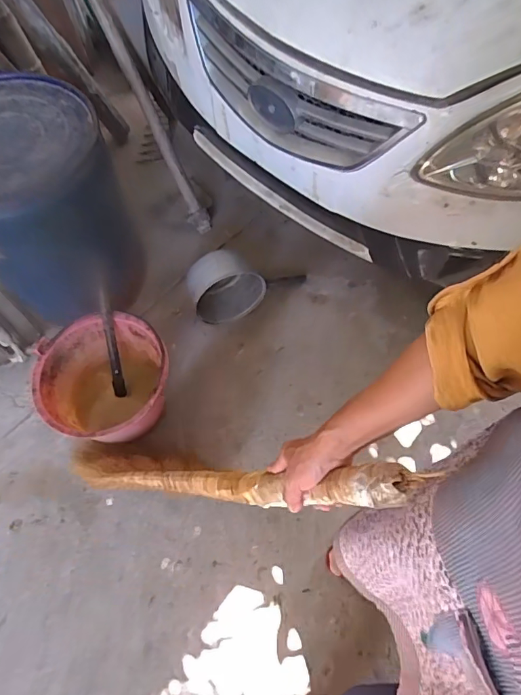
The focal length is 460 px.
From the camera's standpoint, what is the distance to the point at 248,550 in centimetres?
106.1

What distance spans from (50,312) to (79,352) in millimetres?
212

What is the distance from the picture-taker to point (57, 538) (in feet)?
3.444

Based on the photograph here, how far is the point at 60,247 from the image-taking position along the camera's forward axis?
1.025 meters

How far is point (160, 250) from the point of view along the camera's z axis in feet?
4.325

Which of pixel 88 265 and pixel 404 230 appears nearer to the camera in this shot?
pixel 404 230

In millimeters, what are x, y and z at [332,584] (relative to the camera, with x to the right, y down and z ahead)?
(160, 527, 1039)

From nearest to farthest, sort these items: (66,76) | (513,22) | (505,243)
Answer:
(513,22) → (505,243) → (66,76)

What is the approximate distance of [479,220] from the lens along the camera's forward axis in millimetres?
834

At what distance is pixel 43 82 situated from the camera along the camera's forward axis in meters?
0.994

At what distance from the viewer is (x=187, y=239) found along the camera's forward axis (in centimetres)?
144.8

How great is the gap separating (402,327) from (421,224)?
49.3 cm

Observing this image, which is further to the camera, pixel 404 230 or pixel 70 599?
pixel 70 599

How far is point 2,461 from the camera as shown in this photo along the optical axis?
114.8 centimetres

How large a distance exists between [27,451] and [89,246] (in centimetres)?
53.3

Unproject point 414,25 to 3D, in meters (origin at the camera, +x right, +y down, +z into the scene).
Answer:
(0.217, -0.452, 0.649)

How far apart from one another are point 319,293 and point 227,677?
3.118 feet

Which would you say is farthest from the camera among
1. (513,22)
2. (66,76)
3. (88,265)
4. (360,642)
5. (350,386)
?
(66,76)

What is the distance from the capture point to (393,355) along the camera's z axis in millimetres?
1298

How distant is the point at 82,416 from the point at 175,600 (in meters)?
0.474

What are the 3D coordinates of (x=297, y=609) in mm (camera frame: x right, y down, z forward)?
(81, 572, 1017)

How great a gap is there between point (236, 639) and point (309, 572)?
8.04 inches

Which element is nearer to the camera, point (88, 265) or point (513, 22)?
point (513, 22)
